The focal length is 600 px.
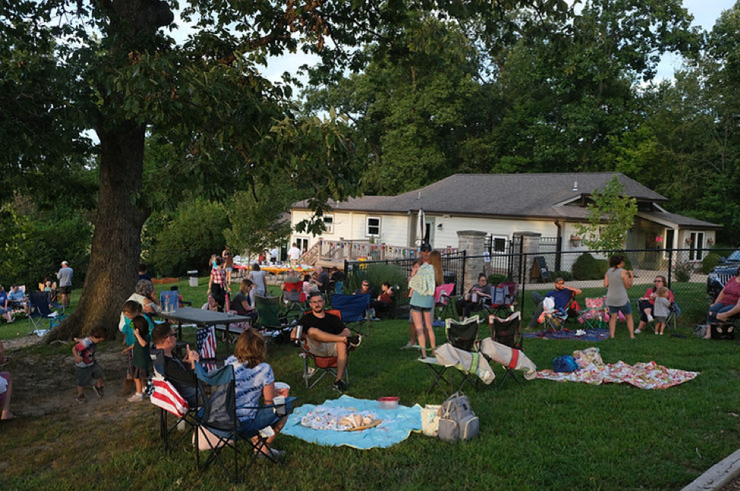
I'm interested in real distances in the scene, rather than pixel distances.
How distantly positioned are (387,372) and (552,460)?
374 cm

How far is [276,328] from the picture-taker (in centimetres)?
1089

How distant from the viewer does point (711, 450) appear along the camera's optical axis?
17.5ft

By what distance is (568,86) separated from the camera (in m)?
40.7

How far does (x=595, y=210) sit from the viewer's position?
24156mm

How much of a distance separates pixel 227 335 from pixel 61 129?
4.07 metres

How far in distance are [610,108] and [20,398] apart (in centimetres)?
4101

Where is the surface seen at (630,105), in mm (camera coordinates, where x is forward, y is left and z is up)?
(40906, -17826, 9549)

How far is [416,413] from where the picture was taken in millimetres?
6547

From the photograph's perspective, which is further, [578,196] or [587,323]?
[578,196]

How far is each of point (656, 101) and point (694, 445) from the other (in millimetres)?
44341

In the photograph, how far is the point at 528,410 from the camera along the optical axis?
662 centimetres

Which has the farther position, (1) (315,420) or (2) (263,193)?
(2) (263,193)

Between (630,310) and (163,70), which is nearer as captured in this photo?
(163,70)

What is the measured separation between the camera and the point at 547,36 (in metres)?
10.7

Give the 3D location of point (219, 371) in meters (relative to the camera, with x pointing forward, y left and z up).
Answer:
(5.04, 1.27, -1.06)

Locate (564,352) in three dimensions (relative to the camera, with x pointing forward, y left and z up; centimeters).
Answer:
(988, -320, -177)

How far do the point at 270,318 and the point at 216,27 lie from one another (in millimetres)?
6333

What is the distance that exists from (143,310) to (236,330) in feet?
5.94

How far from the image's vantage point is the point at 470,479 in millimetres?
4852

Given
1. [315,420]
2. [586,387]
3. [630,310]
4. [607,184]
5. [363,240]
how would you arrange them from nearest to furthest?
[315,420] < [586,387] < [630,310] < [607,184] < [363,240]

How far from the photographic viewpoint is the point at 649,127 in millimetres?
39719

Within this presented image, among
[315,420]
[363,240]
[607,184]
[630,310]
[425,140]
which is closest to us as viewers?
[315,420]
